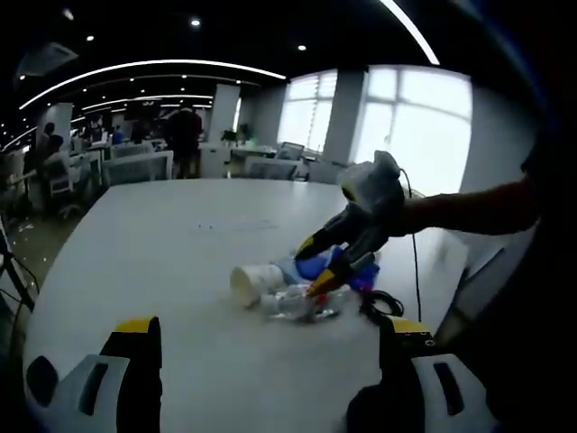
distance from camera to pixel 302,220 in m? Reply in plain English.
The estimated depth of pixel 302,220 from the camera is 0.651 metres.
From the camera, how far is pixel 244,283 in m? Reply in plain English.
Looking through the camera, pixel 244,283 is about 0.322 metres away.
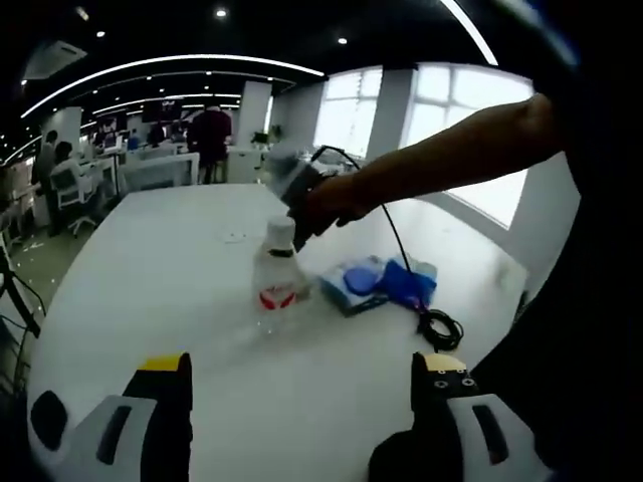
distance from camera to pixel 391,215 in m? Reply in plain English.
The estimated depth of pixel 391,215 from the camera is 0.840 metres.
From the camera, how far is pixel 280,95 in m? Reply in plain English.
Looking through the camera, pixel 280,95 is about 4.835 metres away.
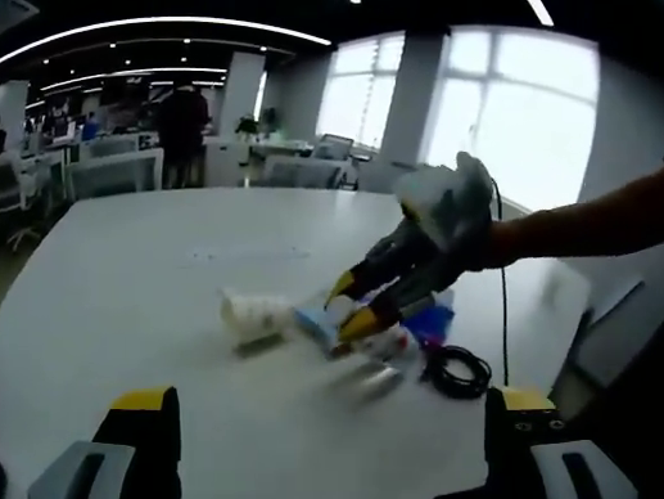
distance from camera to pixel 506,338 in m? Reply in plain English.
The estimated depth of pixel 506,338 from the camera is 0.418 metres.
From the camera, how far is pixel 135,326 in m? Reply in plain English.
Looking through the camera, pixel 135,326 is about 0.325 metres away.
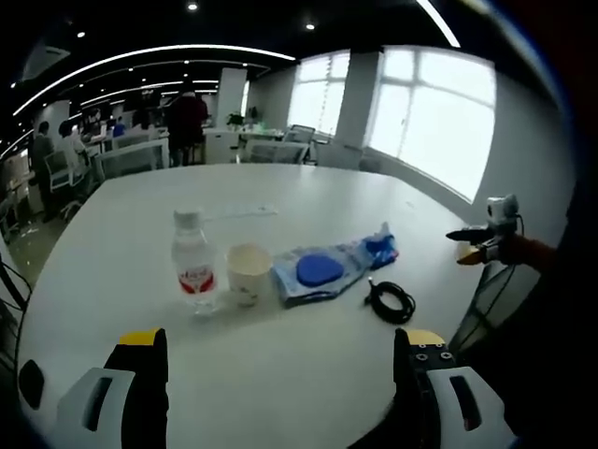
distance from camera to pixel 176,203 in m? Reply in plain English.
The estimated depth of pixel 176,203 from the camera is 0.547 metres.
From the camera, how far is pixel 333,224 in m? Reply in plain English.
Looking through the camera, pixel 333,224 is about 0.551 metres away.
